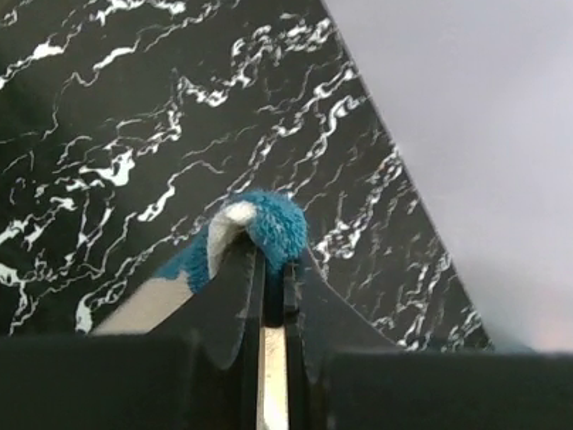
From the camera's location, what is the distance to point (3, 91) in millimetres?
453

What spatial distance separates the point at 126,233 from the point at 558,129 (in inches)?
21.71

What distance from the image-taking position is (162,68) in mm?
566

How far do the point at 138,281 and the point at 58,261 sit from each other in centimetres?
8.1

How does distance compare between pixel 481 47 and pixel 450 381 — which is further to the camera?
pixel 481 47

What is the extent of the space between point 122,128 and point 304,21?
0.326 m

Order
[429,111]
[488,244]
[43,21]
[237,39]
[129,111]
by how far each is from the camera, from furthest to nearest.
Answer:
[488,244], [429,111], [237,39], [129,111], [43,21]

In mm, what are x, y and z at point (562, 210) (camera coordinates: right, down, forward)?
(396, -7, 794)

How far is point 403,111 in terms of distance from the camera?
0.821 metres

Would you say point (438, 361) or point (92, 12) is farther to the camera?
point (92, 12)

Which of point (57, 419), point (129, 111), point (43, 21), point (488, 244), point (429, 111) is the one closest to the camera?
point (57, 419)

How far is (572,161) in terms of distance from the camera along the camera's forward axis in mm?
729

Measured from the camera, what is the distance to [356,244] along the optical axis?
78.5 cm

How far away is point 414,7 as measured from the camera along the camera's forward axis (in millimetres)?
700

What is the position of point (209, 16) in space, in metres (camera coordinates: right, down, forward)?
(-0.088, -0.227, 0.615)

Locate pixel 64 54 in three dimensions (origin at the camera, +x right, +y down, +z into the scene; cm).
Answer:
(-20.2, -14.6, 49.1)

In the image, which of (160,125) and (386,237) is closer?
(160,125)

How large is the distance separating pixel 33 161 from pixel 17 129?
1.14 inches

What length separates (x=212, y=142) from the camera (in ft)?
2.001

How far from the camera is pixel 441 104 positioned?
0.779 metres

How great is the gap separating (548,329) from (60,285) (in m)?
0.827

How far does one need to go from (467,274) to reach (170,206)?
2.032ft

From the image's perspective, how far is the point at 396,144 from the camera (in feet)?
2.857
